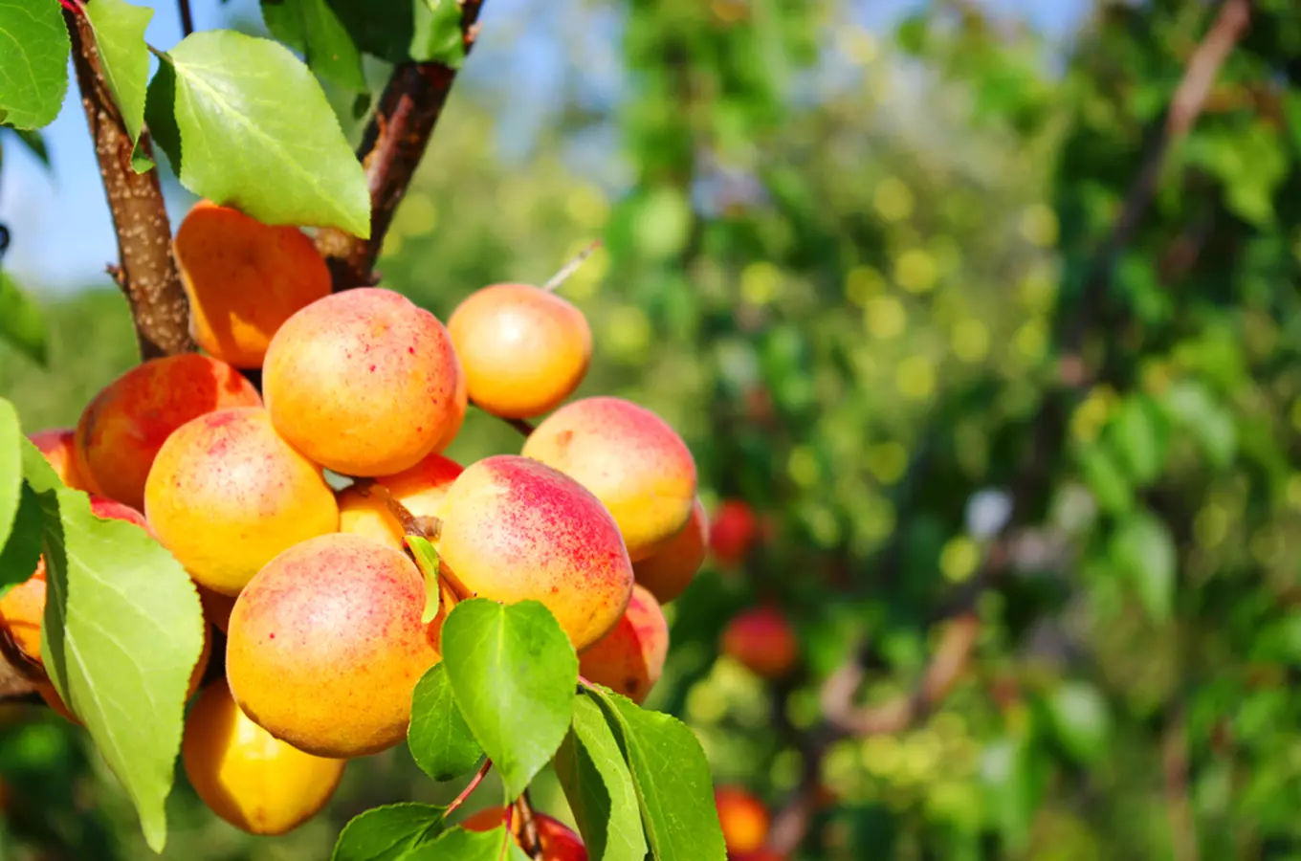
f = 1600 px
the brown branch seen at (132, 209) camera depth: 37.7 centimetres
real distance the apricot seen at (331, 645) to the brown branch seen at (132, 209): 12.2 centimetres
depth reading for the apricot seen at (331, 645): 32.8 centimetres
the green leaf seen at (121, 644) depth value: 30.9 centimetres
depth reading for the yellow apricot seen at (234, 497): 34.7 centimetres
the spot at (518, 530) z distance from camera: 33.6 centimetres
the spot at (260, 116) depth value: 35.2 centimetres
